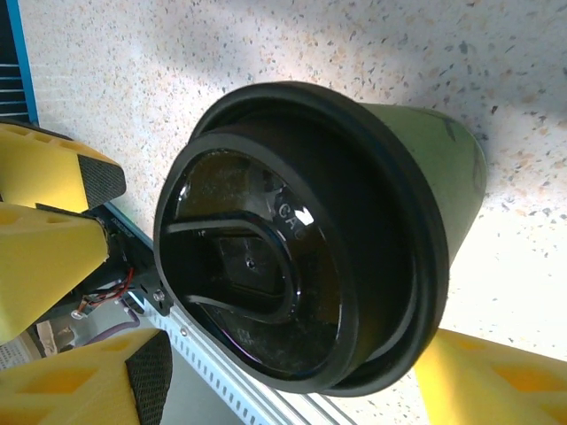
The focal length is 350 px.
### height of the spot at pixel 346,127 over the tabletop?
0.109 meters.

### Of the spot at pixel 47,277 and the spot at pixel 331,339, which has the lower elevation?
The spot at pixel 331,339.

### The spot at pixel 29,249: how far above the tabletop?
0.154 meters.

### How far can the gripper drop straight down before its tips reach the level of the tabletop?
0.118 meters.

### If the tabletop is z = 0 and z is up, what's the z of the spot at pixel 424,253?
0.110 meters.

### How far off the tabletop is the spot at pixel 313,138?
0.113 meters.

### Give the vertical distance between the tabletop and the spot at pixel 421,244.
0.110 meters.

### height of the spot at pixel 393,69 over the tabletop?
0.000 meters.

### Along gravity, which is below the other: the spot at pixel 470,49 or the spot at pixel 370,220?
The spot at pixel 470,49.

